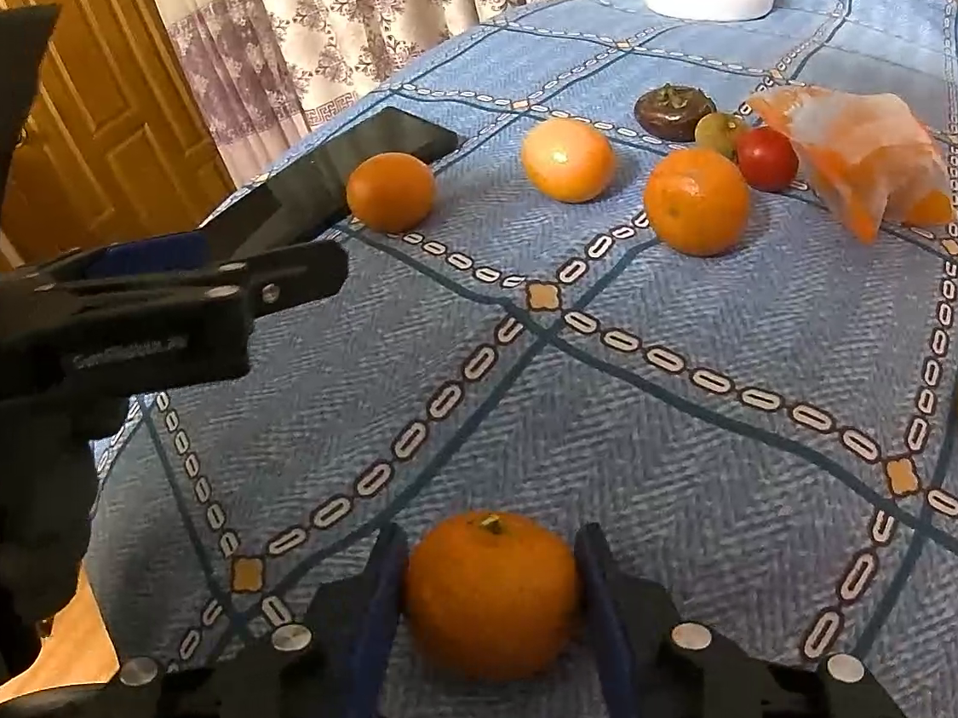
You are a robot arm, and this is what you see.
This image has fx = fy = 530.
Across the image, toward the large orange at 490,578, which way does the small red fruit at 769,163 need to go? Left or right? Left
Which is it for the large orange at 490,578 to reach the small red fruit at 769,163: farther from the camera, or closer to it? Farther
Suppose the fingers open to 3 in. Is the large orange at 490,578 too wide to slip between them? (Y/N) N
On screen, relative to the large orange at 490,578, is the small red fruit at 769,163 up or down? Up
